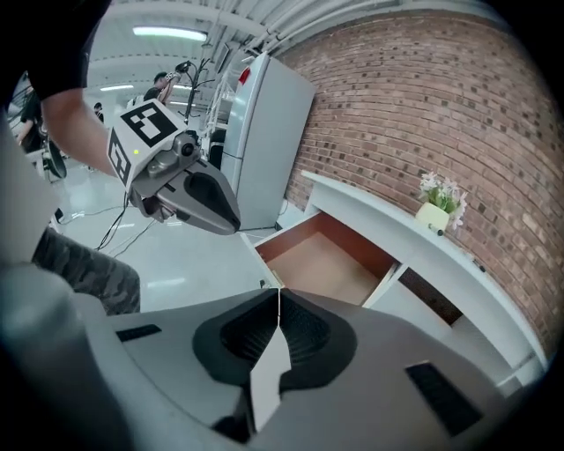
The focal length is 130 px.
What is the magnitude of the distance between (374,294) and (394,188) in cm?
69.4

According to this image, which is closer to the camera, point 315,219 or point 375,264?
point 375,264

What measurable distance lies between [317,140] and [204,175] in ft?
3.903

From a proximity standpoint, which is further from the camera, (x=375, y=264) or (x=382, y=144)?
(x=382, y=144)

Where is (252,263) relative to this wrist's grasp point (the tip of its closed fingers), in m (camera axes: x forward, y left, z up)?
(0.873, 0.211, -0.256)

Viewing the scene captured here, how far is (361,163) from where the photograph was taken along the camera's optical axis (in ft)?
2.583

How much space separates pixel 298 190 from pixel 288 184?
0.167 metres

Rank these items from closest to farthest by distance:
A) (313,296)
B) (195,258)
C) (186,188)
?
(313,296) → (186,188) → (195,258)

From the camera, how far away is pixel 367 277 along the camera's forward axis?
36.5 centimetres

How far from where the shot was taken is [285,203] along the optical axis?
1423 millimetres

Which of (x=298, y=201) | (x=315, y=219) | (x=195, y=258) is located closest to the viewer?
(x=315, y=219)

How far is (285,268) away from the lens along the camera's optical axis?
0.416 m

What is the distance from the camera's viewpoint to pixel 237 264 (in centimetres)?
92.9

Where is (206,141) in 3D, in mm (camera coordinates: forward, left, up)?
(2018, 1351, 1487)

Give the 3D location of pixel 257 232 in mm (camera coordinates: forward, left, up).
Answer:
(1382, 245, -93)

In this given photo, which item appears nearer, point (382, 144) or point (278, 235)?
point (278, 235)

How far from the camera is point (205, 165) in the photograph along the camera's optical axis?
0.575 ft

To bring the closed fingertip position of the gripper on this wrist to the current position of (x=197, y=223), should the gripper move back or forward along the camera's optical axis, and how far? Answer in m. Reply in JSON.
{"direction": "forward", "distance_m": 0.045}

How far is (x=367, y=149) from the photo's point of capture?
2.420 ft

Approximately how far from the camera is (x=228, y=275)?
0.826 meters

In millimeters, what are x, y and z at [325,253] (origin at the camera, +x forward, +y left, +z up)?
(454, -157, -107)

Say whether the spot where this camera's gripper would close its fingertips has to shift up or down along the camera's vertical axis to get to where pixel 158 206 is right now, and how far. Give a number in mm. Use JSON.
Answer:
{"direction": "up", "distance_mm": 76}

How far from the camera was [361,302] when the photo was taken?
31.2 centimetres

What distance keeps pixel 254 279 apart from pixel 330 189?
761 millimetres

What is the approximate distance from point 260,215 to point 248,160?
556 mm

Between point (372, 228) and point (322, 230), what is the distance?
0.797 feet

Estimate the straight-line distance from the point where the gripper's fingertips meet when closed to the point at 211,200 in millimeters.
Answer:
153
